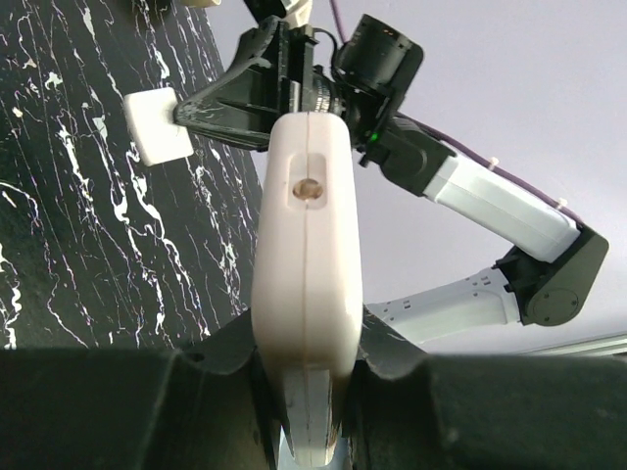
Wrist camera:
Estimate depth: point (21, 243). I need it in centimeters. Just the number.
23.0
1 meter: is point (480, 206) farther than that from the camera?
No.
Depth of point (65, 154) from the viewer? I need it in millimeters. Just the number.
282
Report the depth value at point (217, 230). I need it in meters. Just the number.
0.506
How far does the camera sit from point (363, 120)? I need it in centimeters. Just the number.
38.1
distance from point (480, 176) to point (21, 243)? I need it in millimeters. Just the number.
396
